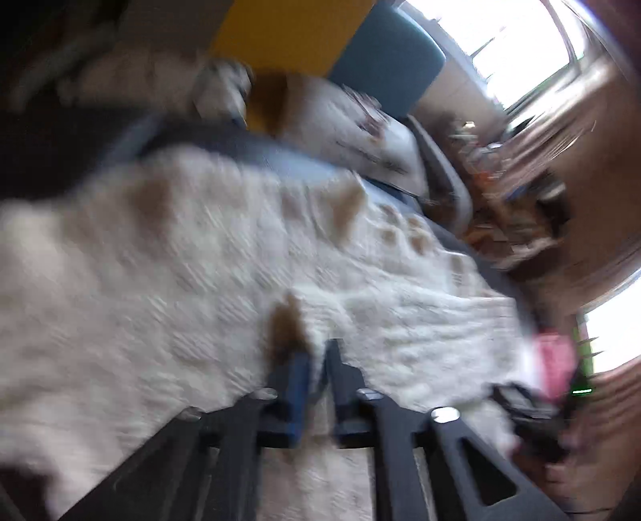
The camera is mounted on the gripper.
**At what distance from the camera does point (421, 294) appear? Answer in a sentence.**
Measured from the camera, point (421, 294) is 19.4 centimetres away.

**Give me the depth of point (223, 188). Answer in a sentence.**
The distance between the lens and point (223, 188) is 12.6 centimetres.

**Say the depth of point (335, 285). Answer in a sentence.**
Point (335, 285) sits 15.2 centimetres from the camera.

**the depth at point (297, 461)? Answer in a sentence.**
Point (297, 461) has a depth from the camera of 9.3 centimetres.

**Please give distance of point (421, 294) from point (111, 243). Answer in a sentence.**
Point (421, 294) and point (111, 243) sit about 21.7 centimetres from each other.

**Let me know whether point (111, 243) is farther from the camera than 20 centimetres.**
no

